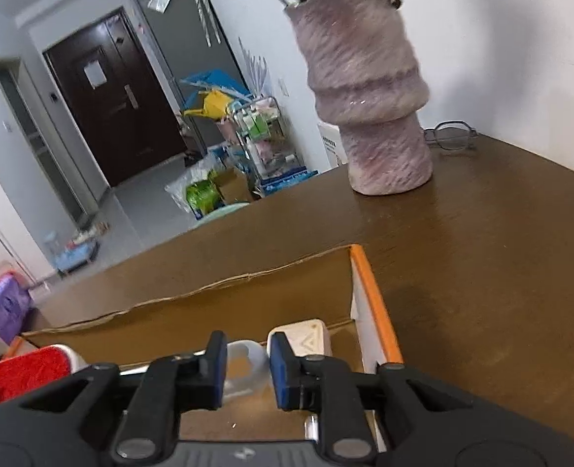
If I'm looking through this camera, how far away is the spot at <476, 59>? 43.1 centimeters
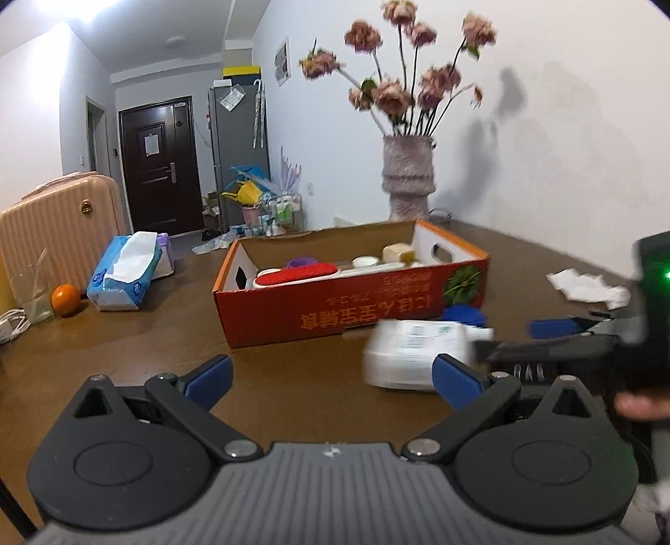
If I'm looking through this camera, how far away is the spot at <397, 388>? 25.5 centimeters
